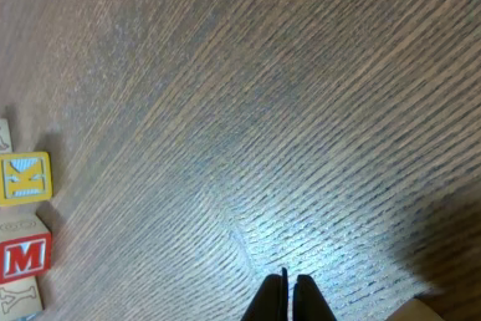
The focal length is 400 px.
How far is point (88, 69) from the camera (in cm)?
20.9
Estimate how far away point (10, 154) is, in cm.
23.2
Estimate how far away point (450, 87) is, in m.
0.096
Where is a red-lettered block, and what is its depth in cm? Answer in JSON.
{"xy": [14, 235], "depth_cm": 23.8}
